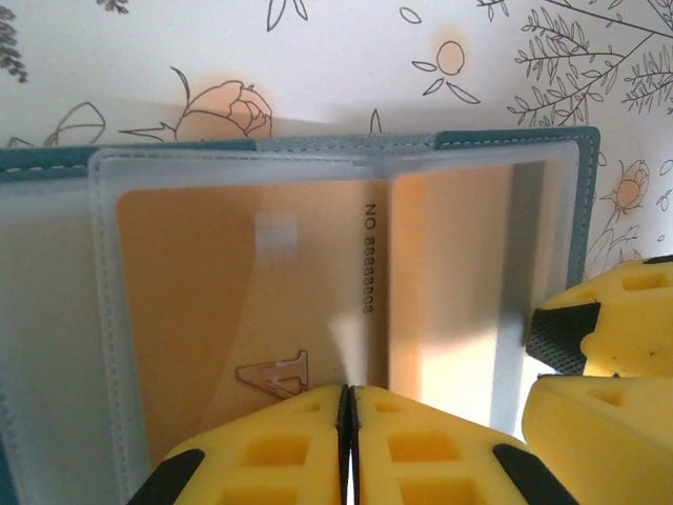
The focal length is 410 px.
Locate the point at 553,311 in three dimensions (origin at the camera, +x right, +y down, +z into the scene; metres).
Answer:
(0.056, 0.015, 0.107)

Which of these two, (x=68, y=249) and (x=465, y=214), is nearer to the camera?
(x=68, y=249)

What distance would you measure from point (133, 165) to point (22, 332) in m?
0.03

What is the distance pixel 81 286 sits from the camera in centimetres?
6.7

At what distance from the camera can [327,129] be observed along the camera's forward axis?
0.09 meters

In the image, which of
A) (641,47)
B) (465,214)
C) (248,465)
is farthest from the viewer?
(641,47)

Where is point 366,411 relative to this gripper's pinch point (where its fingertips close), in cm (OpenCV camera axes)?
(0.3, -0.5, -1.9)

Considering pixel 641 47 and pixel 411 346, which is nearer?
pixel 411 346

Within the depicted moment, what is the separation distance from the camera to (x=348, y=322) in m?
0.09

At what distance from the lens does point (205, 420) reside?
79mm

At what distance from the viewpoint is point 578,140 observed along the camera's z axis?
0.405 feet

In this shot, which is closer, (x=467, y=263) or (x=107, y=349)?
(x=107, y=349)

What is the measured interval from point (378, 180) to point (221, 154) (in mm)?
31

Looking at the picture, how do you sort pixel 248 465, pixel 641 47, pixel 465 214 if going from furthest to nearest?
pixel 641 47, pixel 465 214, pixel 248 465

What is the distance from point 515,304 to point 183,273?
3.30 inches

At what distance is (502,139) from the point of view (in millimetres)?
110

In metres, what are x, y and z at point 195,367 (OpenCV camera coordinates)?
(-0.027, 0.021, 0.075)

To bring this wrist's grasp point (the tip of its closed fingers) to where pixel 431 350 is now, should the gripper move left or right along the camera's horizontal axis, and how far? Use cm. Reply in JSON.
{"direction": "right", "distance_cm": 2.0}

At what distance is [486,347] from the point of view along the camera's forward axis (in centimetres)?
10.6

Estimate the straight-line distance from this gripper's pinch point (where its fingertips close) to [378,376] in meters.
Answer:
0.009

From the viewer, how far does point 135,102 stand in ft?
0.24

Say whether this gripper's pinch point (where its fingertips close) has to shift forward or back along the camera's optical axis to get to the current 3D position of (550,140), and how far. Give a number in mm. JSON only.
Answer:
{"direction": "forward", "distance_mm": 22}

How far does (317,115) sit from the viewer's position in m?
0.09

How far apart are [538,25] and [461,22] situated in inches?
1.09

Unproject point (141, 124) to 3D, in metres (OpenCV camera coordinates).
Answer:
(-0.036, -0.023, 0.074)

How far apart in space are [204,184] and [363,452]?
5.0cm
